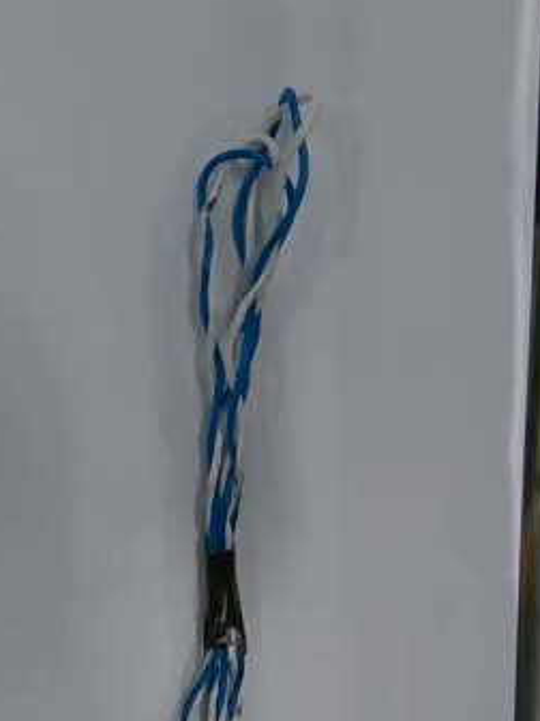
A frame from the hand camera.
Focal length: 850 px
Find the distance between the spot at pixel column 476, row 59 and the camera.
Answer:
~11.2 centimeters
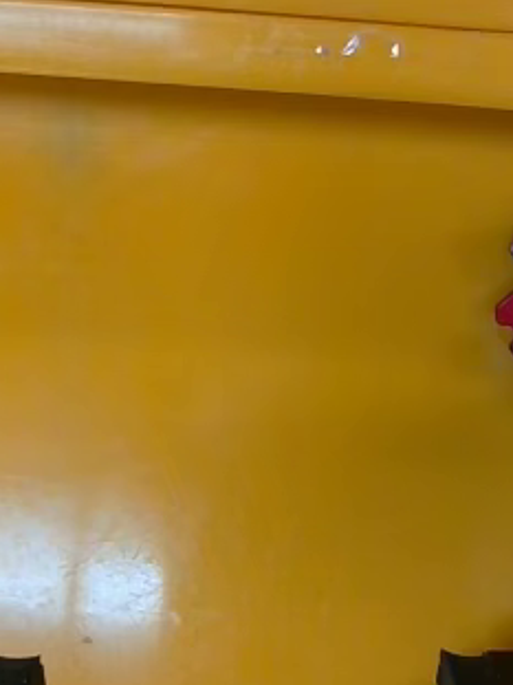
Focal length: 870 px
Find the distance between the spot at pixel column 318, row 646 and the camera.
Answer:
~30.7 centimeters
